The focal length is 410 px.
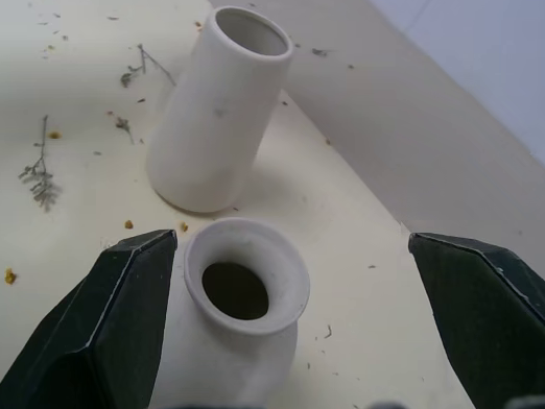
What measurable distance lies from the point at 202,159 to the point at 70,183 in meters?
0.100

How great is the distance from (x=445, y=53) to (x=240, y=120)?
594 millimetres

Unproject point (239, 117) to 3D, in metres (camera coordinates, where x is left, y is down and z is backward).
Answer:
(0.021, -0.056, -0.263)

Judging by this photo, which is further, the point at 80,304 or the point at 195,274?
the point at 195,274

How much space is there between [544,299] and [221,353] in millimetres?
104

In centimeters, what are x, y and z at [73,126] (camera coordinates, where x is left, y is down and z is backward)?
(16.1, -6.3, -32.9)

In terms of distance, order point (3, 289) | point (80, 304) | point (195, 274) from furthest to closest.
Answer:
point (3, 289), point (195, 274), point (80, 304)

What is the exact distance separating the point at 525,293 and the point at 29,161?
1.036ft

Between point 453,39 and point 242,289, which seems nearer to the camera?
point 242,289

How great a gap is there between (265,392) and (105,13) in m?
0.432

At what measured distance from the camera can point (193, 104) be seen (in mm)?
265

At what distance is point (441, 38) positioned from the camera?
719 millimetres

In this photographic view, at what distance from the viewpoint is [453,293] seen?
3.38 inches

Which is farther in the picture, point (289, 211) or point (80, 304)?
point (289, 211)

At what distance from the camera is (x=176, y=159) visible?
293mm

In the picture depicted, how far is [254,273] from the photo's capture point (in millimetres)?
169

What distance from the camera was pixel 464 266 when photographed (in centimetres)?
8.2

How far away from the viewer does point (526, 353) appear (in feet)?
0.214

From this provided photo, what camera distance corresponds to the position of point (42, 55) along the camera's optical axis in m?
0.362

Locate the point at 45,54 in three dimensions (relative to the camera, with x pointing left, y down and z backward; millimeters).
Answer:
(204, -135, -364)

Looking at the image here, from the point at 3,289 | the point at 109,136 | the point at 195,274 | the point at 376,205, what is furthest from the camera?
the point at 376,205

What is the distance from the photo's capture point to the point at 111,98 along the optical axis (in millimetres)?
366

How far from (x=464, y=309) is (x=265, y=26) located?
0.775ft
